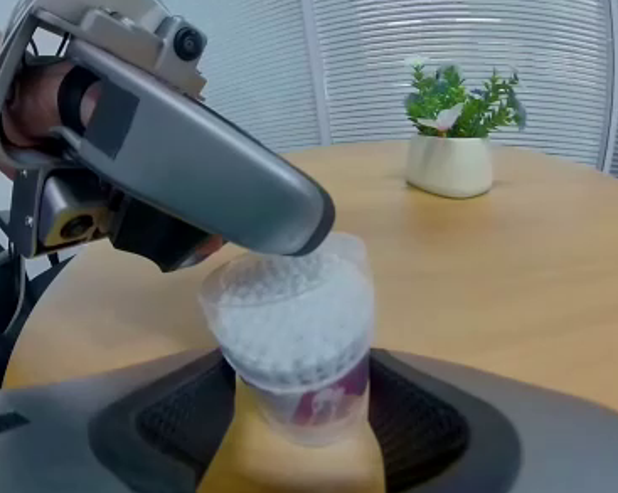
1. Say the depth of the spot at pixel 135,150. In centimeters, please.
~5.8 centimeters
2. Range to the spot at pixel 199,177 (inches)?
~2.5 inches
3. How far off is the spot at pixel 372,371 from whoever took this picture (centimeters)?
~8.9 centimeters
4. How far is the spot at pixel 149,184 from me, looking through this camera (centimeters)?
~6.2 centimeters
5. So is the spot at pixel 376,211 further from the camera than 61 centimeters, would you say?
No
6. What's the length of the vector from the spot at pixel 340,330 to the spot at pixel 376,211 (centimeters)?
~25.9 centimeters
